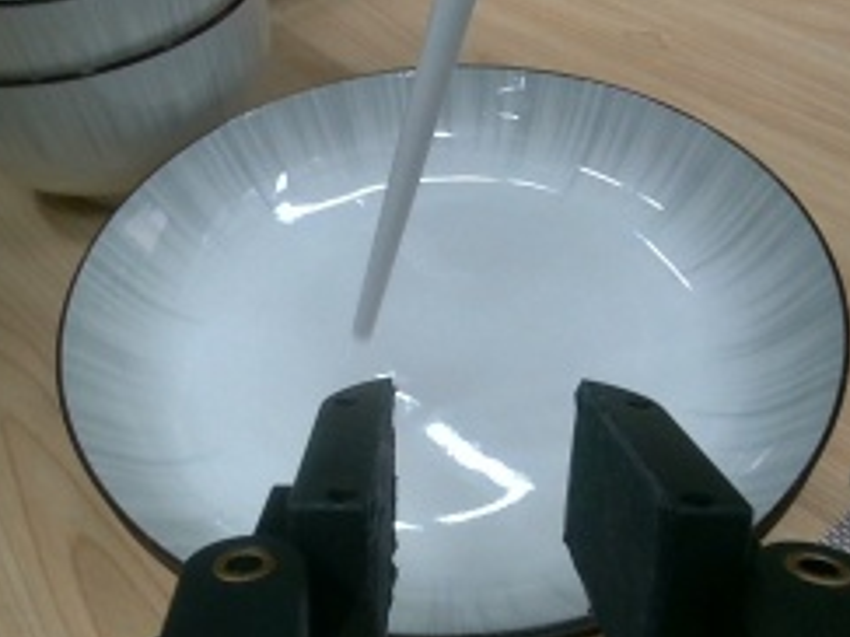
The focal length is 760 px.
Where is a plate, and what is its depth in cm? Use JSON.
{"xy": [194, 344], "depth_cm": 20.2}
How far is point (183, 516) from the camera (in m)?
0.159
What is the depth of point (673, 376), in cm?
18.7
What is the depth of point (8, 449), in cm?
20.5
